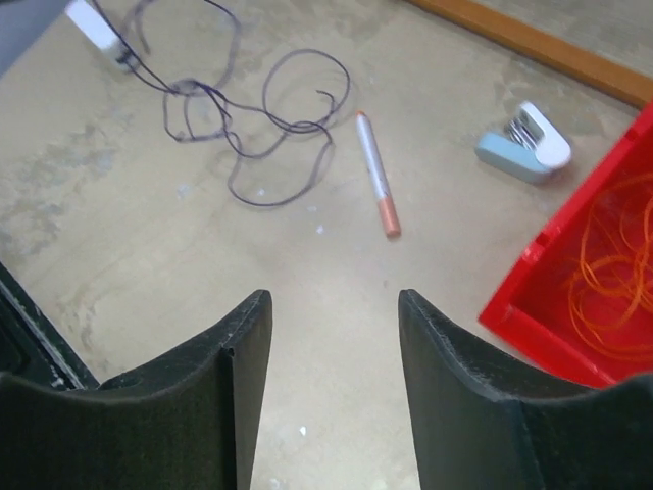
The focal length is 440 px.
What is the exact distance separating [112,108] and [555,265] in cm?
47.9

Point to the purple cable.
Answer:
(245, 112)

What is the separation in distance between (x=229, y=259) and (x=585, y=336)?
29.5cm

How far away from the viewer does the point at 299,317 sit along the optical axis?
1.220ft

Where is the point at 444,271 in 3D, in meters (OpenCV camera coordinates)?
(0.095, 0.021, 0.353)

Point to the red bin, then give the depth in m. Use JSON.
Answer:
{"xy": [551, 296], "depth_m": 0.320}

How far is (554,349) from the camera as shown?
0.28 m

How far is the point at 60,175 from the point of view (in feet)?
1.62

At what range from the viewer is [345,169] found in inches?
15.92

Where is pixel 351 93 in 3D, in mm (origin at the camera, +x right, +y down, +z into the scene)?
(24, -146, 429)

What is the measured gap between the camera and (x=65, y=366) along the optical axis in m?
0.42

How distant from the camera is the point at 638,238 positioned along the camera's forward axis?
31.2cm

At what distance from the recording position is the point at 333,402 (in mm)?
343

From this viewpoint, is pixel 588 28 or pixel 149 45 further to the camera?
pixel 149 45

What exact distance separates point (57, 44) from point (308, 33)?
33.6 centimetres

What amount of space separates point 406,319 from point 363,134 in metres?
0.30

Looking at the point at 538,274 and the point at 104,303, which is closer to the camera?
the point at 538,274

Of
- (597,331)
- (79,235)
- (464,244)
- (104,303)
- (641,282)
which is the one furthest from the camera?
(79,235)

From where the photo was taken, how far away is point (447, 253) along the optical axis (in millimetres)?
357
